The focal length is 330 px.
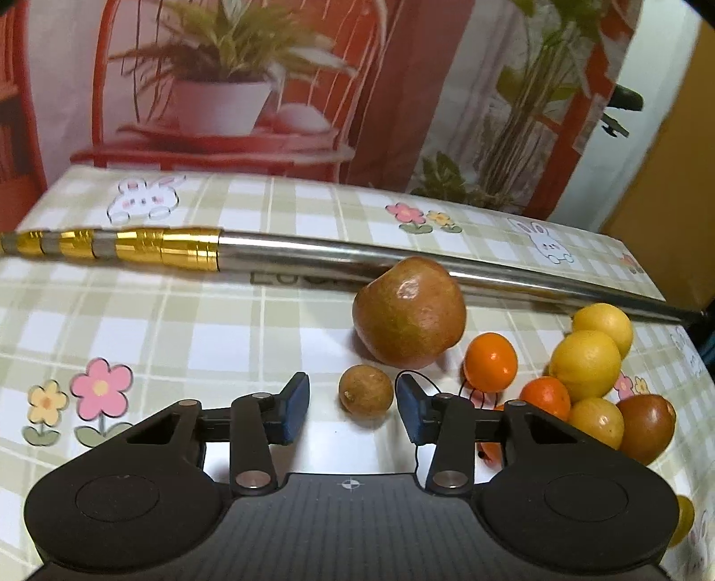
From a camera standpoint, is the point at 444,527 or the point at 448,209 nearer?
the point at 444,527

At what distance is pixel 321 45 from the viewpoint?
35.5cm

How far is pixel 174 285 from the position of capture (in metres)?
0.202

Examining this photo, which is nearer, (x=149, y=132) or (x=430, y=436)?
(x=430, y=436)

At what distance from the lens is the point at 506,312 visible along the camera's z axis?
0.261 metres

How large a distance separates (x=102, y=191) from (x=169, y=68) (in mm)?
214

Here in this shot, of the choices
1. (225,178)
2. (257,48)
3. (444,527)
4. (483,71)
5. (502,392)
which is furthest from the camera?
(483,71)

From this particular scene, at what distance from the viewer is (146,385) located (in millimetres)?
153

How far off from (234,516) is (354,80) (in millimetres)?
508

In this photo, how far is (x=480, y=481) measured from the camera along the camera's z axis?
0.156m

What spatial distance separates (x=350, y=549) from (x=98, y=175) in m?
0.408

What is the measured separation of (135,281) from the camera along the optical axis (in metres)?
0.195

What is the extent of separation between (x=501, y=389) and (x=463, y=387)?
25 mm

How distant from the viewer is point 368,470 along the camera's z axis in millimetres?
155

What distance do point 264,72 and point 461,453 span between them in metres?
0.481

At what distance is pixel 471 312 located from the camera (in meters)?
0.251

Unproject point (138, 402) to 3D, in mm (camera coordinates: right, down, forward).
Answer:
(-113, 54, 146)

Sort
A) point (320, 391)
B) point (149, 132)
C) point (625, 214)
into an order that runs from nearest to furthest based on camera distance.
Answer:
point (320, 391), point (149, 132), point (625, 214)

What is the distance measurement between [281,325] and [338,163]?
39.4 centimetres

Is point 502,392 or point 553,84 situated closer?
point 502,392

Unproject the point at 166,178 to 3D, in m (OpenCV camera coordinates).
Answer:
(-0.191, -0.127, 0.293)

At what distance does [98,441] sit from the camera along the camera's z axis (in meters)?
0.124

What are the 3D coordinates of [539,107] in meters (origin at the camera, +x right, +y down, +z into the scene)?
(0.349, -0.359, 0.471)
